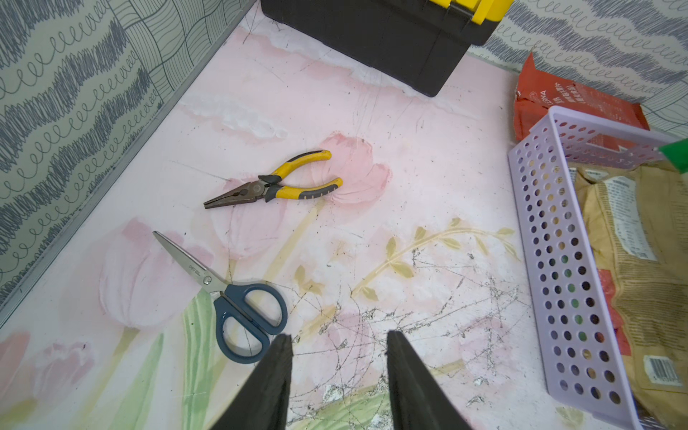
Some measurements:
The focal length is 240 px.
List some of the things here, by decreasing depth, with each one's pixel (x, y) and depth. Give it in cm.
black yellow toolbox: [419, 43], 34.9 cm
yellow needle-nose pliers: [268, 187], 29.5 cm
blue handled scissors: [229, 300], 24.6 cm
purple plastic basket: [584, 370], 23.0 cm

